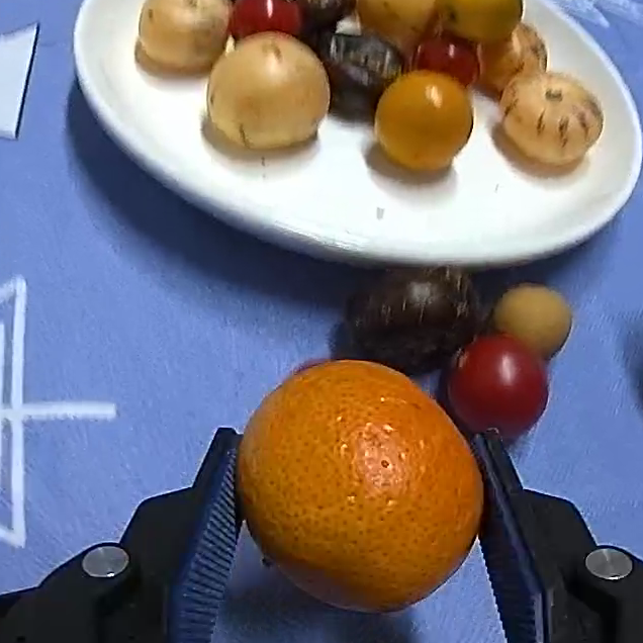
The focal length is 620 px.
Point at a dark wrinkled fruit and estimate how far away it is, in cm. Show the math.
Location: (409, 322)
Edges: (349, 336), (479, 304)
Apparent span = √((479 - 349)² + (336 - 304)²) = 134 px
Physical span ≈ 4.0 cm
Distance = focal length × physical span / apparent span = 620 × 4.0 / 134 = 18.5 cm
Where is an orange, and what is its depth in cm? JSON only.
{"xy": [359, 481], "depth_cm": 9.4}
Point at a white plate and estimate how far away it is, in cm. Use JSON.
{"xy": [314, 198], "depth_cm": 22.5}
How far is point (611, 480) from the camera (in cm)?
18.9
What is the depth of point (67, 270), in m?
0.19
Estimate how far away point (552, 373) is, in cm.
21.1
